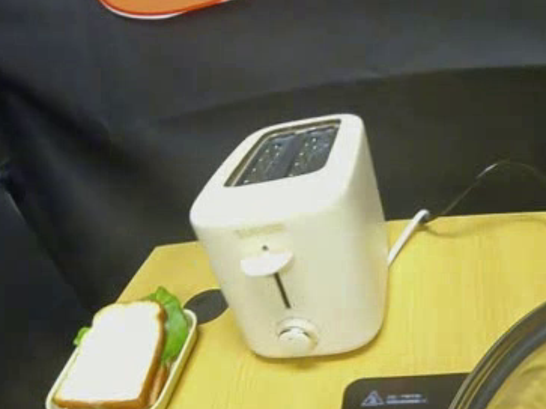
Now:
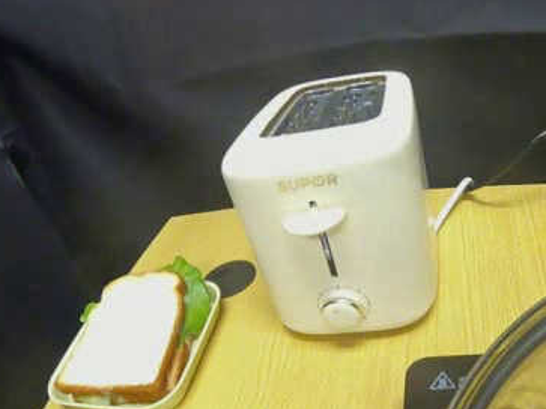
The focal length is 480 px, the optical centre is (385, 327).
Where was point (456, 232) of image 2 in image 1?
[409, 262]
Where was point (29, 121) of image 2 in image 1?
[22, 154]
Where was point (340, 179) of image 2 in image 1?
[287, 227]
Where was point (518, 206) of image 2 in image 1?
[468, 236]
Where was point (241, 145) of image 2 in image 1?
[206, 194]
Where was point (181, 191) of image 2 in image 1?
[164, 223]
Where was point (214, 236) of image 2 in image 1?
[194, 266]
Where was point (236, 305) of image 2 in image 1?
[211, 330]
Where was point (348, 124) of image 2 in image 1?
[299, 173]
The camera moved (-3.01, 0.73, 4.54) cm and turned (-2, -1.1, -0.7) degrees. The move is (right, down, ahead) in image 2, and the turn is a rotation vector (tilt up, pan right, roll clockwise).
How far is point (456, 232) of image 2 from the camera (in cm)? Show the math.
Same point in image 1: (409, 262)
Lens distortion: too large to triangulate
Depth ≈ 42.2 cm
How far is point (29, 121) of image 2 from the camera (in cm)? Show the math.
Same point in image 1: (22, 154)
Lens distortion: too large to triangulate
Depth ≈ 42.5 cm
